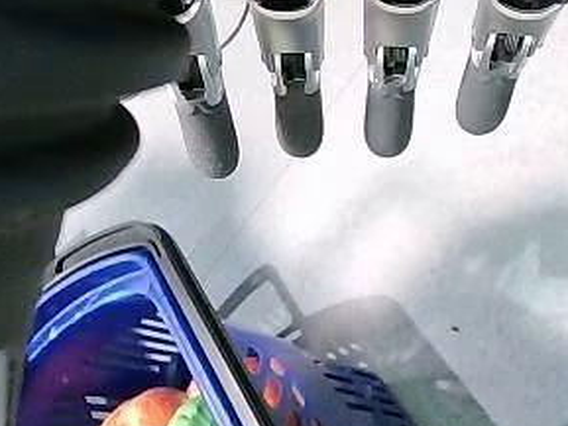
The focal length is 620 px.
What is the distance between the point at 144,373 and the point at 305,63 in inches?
15.63

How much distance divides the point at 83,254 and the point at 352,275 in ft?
1.231

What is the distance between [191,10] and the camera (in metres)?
0.118

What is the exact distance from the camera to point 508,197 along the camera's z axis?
25.57 inches

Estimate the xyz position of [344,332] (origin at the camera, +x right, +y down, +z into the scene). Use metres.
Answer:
(0.071, 0.140, 0.710)

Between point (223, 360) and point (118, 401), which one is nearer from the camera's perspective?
point (223, 360)

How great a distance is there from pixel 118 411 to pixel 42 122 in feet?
1.346

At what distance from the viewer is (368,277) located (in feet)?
2.351

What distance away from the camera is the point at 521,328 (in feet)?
1.941

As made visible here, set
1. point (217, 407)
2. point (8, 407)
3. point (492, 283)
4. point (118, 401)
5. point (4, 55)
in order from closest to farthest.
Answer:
1. point (4, 55)
2. point (8, 407)
3. point (217, 407)
4. point (118, 401)
5. point (492, 283)

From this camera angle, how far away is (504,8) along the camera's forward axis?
0.140m

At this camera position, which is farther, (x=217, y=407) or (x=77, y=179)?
(x=217, y=407)

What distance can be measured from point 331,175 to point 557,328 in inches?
13.48

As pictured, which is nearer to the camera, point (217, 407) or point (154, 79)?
point (154, 79)

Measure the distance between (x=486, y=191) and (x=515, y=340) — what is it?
167mm

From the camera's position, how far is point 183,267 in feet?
1.176

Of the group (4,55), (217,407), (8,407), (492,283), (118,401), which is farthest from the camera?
(492,283)

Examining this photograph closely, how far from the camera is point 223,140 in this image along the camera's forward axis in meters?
0.168

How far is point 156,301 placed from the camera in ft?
1.157

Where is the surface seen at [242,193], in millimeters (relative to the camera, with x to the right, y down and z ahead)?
(-56, -24, 885)

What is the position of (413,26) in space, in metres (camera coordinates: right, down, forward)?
(0.030, -0.041, 0.146)

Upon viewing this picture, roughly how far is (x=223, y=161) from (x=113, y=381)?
1.232 ft

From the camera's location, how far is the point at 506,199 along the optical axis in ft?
2.131
